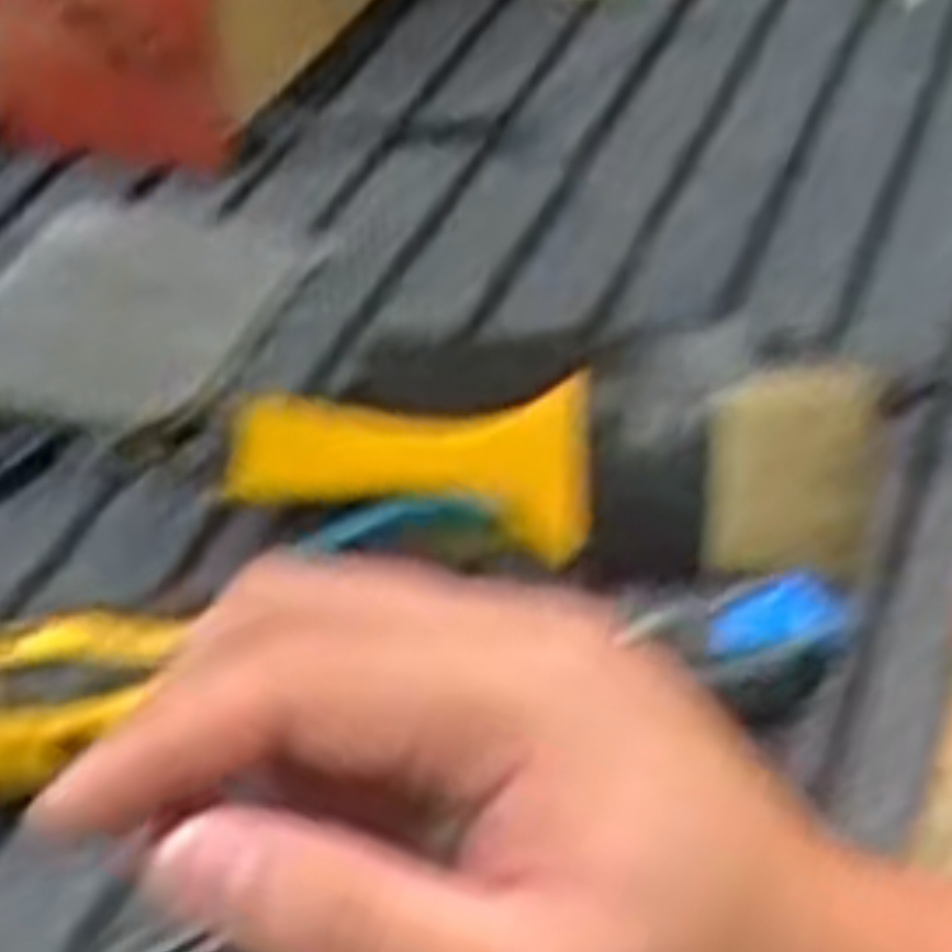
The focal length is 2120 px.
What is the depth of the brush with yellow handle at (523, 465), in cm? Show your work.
Opposite edges: (222, 469), (882, 469)
True size ≈ 16.4 cm
Size in the image = 882 − 222 = 660 px
Distance = focal length × true size ÷ size in the image = 2120 × 16.4 ÷ 660 = 52.7 cm
